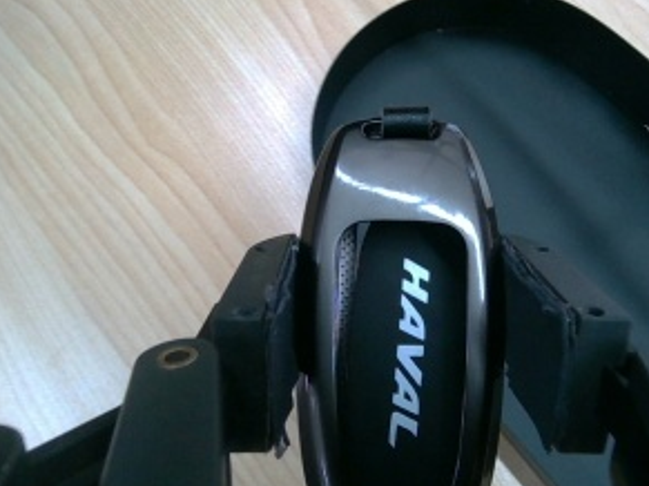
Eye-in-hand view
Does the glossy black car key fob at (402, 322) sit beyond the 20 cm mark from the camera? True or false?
false

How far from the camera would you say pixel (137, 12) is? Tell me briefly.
Approximately 27.3 cm.

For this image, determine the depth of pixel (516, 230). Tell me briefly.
22.0 cm or so.

